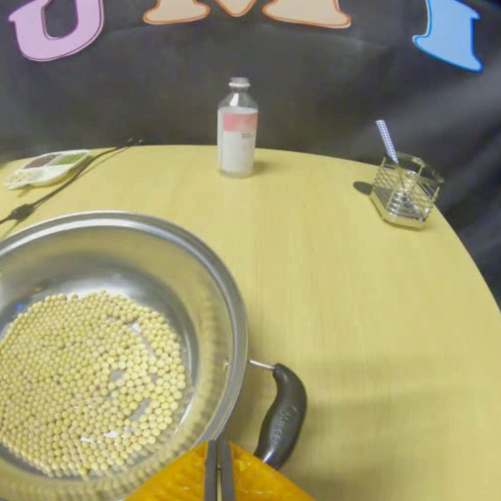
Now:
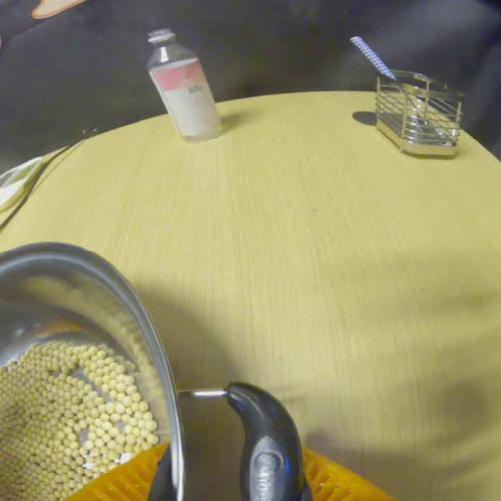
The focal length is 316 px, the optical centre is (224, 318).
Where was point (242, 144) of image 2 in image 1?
[264, 189]
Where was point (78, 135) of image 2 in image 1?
[124, 140]
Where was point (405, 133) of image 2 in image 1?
[389, 205]
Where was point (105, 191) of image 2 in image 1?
[149, 196]
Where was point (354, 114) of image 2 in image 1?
[355, 183]
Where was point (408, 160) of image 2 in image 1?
[386, 227]
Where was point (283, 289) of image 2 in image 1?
[281, 292]
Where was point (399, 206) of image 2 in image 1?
[369, 256]
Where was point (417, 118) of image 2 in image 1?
[402, 195]
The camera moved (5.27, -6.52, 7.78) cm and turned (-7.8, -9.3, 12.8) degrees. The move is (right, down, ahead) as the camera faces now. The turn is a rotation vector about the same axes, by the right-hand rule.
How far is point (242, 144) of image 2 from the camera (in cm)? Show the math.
Same point in image 1: (264, 189)
Lens distortion: too large to triangulate
Depth ≈ 32.3 cm
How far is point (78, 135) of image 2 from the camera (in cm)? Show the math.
Same point in image 1: (124, 140)
Lens distortion: too large to triangulate
Depth ≈ 48.1 cm
